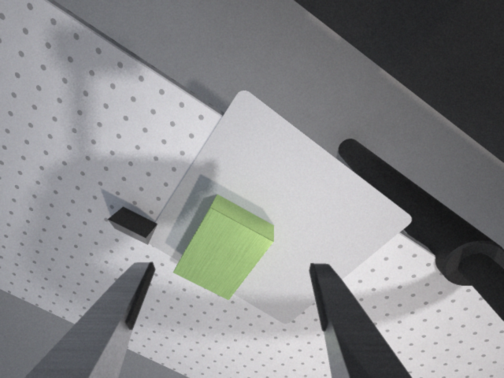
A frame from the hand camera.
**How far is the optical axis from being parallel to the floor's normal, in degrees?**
24

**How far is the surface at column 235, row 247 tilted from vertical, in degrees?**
90

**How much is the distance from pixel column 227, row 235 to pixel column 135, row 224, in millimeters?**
159

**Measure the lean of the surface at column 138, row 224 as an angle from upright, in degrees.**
0

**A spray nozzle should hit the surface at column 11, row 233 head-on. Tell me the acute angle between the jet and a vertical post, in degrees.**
0

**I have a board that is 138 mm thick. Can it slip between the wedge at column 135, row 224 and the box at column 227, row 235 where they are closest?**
No

